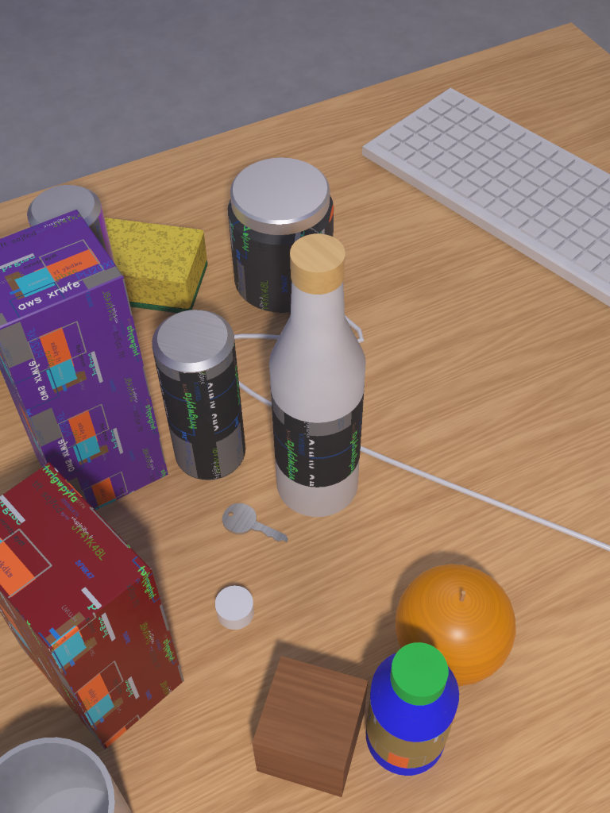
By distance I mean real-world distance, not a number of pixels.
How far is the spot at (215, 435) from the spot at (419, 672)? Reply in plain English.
Straight line: 23.0 cm.
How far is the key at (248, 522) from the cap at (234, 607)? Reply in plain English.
Straight line: 7.2 cm.
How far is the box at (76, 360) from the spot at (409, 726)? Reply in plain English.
Straight line: 28.3 cm.
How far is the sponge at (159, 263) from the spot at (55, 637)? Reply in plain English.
Straight line: 39.1 cm.
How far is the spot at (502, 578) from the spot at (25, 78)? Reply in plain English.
Straight line: 216.8 cm.
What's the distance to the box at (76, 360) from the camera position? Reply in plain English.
Close to 57.6 cm.
